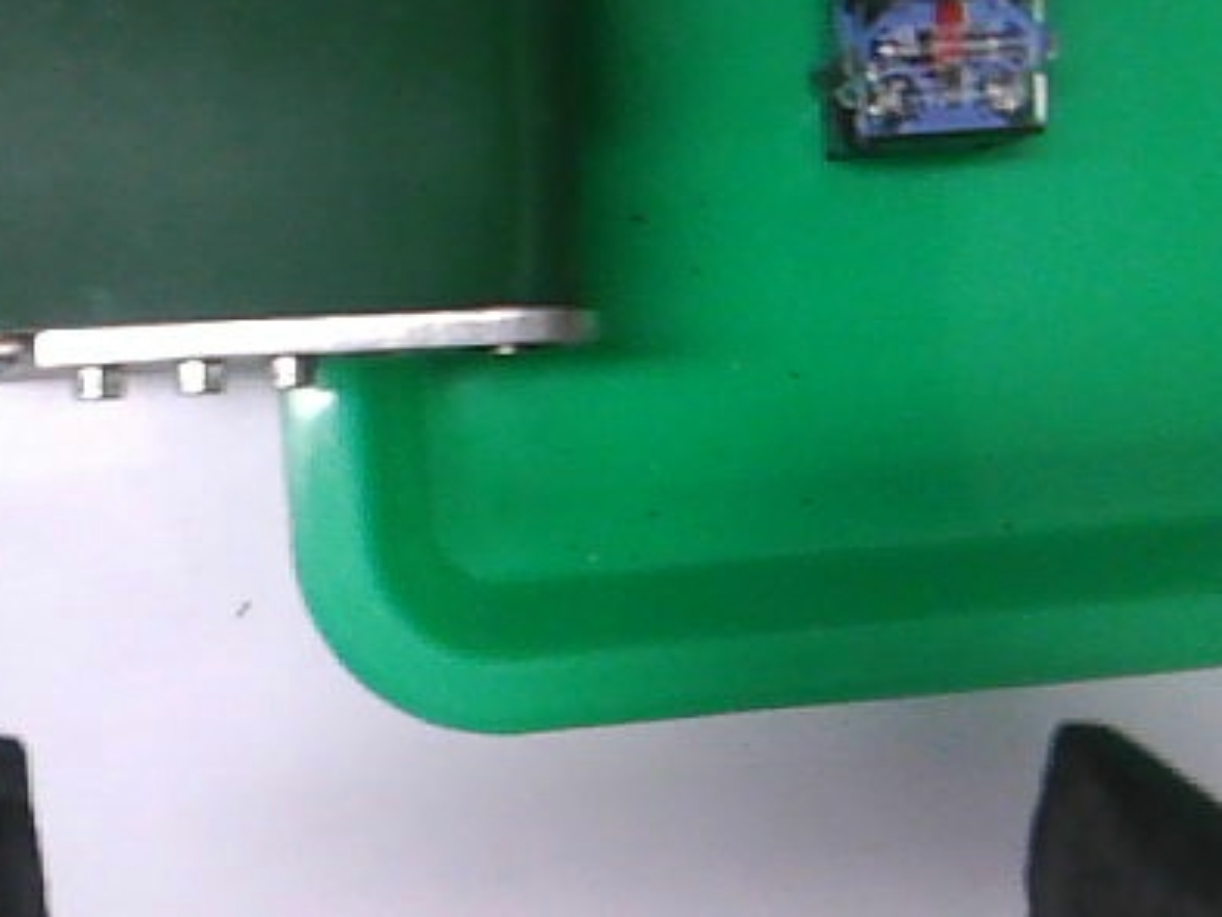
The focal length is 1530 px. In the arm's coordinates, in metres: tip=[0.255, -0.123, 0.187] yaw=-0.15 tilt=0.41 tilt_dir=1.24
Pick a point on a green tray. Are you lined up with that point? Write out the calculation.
Green tray: pixel (1155, 390)
Going straight down, the gripper lands at: (508, 655)
Offset right in the picture ≈ 0.128 m
Offset up in the picture ≈ 0.045 m
Picture right, in the arm's axes = (cos(yaw), sin(yaw)) = (cos(-0.15), sin(-0.15)) = (0.989, -0.149)
Picture up, in the arm's axes = (-sin(yaw), cos(yaw)) = (0.149, 0.989)
Move = offset right × picture right + offset up × picture up = 0.128 × (0.989, -0.149) + 0.045 × (0.149, 0.989) = (0.133, 0.025) m
Goal = tip + move = (0.255, -0.123) + (0.133, 0.025) = (0.388, -0.098) m
Distance to move = √(0.133² + 0.025²) = 0.135 m
Lined up (within 0.02 m)? 0.135 ≥ 0.02, so no
